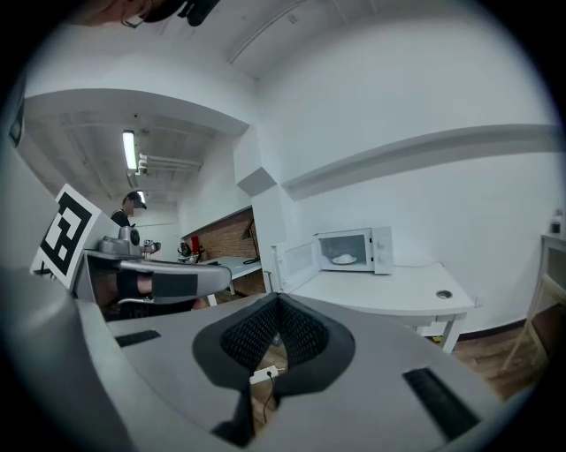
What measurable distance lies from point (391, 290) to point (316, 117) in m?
1.227

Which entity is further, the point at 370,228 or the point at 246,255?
the point at 246,255

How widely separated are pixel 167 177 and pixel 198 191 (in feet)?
5.220

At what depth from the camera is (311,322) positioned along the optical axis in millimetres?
68

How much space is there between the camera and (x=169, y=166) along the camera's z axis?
2528mm

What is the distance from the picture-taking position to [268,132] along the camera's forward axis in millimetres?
1172

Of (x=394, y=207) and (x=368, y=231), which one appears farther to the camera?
(x=394, y=207)

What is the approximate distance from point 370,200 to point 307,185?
54.9 centimetres

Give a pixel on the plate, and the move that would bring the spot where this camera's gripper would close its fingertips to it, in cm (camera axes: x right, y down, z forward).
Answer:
[344, 259], offset (38.9, 15.4, 65.9)

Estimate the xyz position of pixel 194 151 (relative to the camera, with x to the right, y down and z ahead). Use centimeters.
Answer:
(-203.5, -171.7, 251.6)

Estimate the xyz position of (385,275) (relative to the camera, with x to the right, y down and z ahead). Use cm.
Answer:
(53.1, 26.1, 56.6)

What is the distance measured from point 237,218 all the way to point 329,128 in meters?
1.689

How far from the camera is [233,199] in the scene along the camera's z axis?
1.789 meters

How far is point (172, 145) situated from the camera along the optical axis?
209.6 cm

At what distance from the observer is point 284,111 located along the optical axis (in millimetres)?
1049

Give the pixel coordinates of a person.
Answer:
(131, 207)

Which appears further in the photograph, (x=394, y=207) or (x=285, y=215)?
(x=285, y=215)

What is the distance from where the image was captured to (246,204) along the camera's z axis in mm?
1599

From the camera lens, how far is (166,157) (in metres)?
2.250
